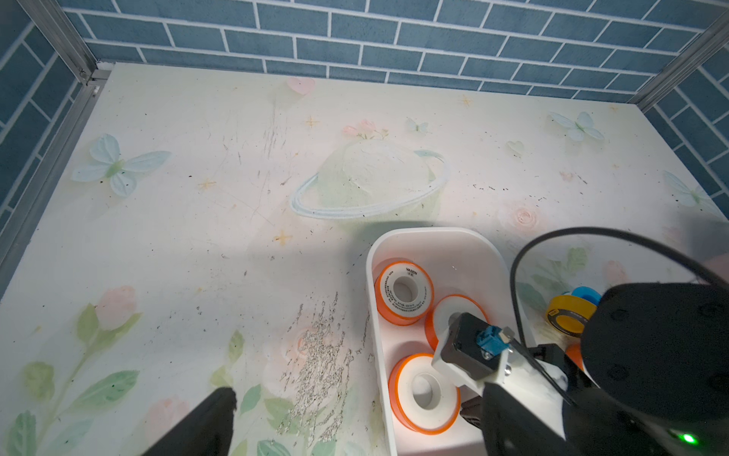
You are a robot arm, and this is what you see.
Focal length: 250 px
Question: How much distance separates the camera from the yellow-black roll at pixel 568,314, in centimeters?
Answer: 31.8cm.

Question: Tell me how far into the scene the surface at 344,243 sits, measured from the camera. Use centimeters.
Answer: 35.8cm.

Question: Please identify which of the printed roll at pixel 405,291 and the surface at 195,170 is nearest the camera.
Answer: The printed roll at pixel 405,291.

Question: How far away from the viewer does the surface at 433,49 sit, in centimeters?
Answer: 51.1cm.

